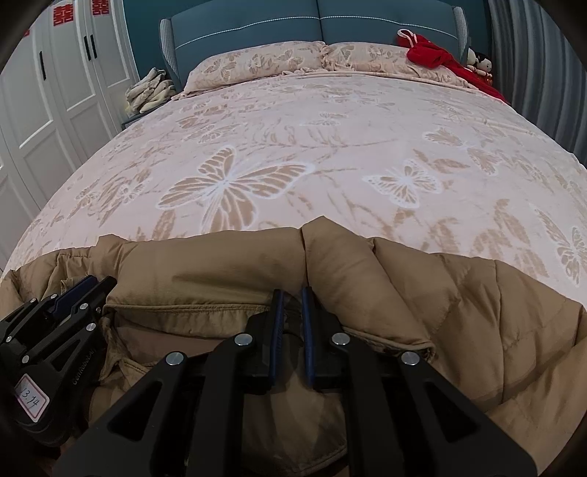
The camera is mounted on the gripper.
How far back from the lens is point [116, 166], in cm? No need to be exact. 33
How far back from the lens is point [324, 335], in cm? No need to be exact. 8
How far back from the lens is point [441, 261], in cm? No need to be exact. 10
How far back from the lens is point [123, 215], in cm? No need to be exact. 20
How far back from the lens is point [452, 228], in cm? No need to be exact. 13
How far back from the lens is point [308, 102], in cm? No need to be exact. 38
